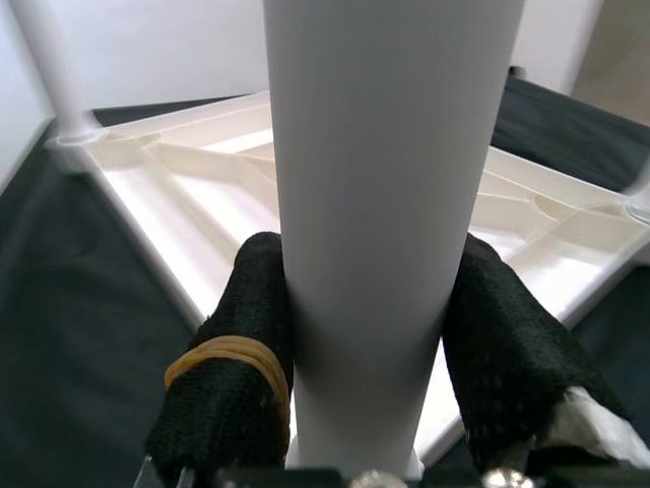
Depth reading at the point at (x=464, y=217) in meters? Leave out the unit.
0.067
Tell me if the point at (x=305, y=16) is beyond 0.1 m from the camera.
No.
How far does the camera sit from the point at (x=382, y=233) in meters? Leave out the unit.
0.062
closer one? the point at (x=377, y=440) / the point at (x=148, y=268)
point at (x=377, y=440)
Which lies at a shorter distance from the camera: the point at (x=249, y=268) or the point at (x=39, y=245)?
point at (x=249, y=268)
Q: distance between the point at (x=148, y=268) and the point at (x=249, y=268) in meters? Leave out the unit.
0.282
